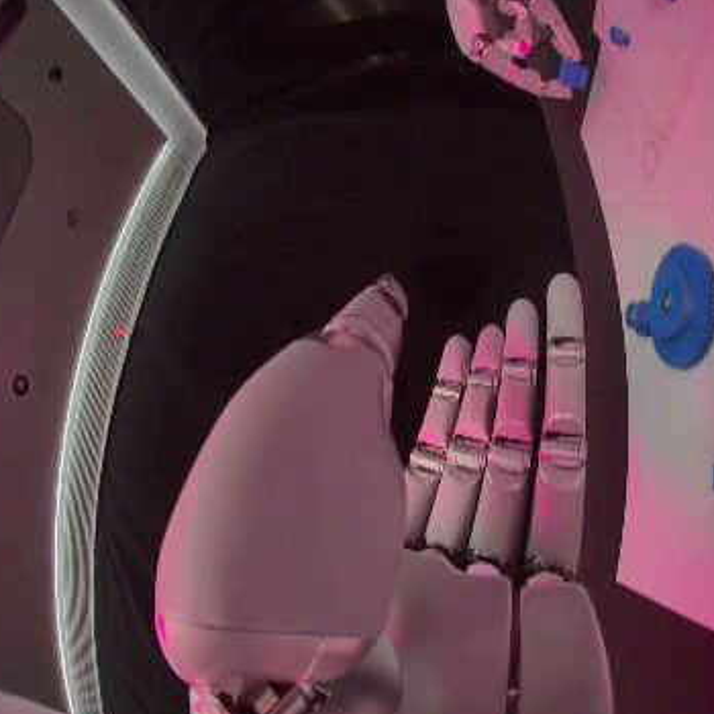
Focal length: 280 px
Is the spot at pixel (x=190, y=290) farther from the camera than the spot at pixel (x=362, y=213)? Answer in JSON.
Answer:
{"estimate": true}
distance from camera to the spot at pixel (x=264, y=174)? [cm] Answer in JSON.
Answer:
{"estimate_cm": 86.3}
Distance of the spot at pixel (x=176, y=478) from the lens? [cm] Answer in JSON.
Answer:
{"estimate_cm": 57.5}
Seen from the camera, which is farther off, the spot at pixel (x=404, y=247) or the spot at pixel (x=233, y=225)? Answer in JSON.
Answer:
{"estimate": "spot at pixel (x=233, y=225)"}
